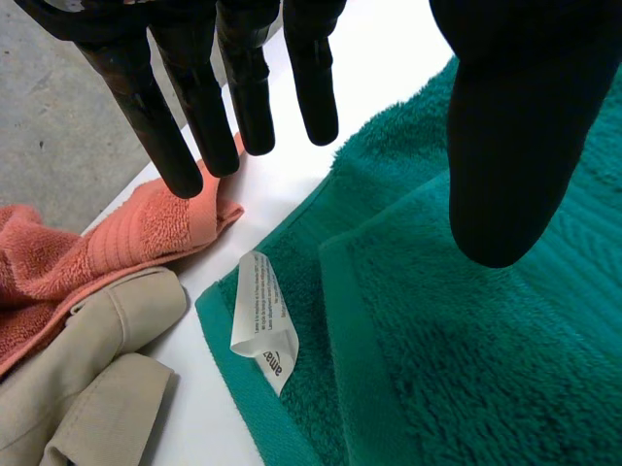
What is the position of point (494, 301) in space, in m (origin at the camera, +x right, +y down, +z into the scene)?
(0.058, 0.021, 0.121)

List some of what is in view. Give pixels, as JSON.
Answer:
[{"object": "label", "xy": [263, 325]}]

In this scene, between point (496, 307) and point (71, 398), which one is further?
point (71, 398)

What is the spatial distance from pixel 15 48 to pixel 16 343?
36.8cm

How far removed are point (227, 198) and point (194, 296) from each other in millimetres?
85

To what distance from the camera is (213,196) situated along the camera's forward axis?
226 mm

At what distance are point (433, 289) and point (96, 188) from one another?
19.06 inches

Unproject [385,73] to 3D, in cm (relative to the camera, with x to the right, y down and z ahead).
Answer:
(5.2, -11.6, 26.9)

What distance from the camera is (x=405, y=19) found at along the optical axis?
0.309 m

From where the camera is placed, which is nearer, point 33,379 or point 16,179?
point 33,379

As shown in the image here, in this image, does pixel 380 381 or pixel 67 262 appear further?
pixel 67 262

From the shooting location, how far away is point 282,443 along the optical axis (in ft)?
0.418

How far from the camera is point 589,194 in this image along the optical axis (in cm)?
12.6

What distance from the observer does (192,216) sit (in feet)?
0.724

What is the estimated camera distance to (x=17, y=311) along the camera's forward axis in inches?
9.40

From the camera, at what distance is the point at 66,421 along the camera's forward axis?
158 mm

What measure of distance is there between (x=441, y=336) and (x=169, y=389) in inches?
5.20

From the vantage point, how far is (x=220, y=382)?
168 mm
